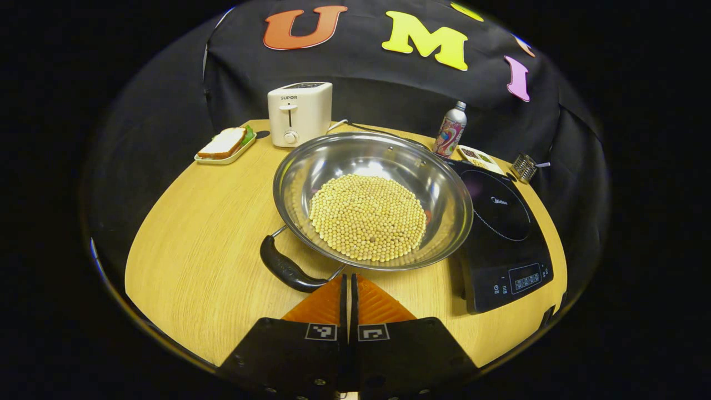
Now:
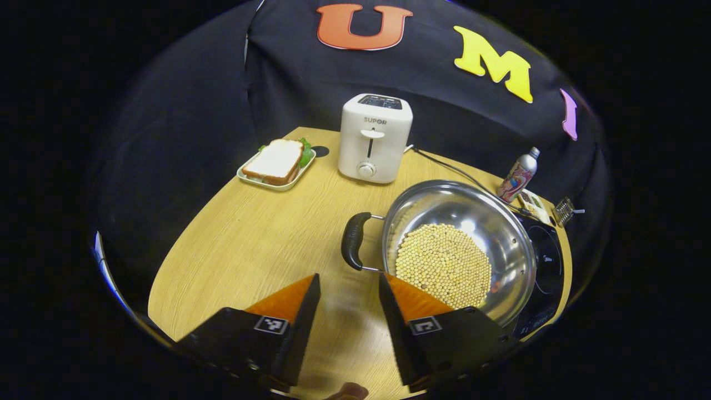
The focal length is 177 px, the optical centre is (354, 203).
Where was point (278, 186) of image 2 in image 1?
[223, 159]
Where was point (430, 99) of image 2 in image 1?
[360, 79]
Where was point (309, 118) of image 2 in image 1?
[257, 111]
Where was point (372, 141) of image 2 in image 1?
[290, 113]
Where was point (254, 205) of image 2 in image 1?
[206, 177]
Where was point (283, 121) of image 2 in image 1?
[236, 117]
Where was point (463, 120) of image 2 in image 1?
[395, 94]
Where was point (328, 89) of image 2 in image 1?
[271, 85]
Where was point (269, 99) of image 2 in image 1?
[224, 100]
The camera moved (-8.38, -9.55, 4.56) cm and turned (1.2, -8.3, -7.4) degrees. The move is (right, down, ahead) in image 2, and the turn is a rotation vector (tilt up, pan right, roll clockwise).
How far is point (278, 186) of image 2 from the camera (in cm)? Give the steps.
Same point in image 1: (223, 159)
Lens distortion: too large to triangulate
Depth ≈ 27.9 cm
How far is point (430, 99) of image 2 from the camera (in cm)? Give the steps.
Same point in image 1: (360, 79)
Lens distortion: too large to triangulate
Depth ≈ 42.8 cm
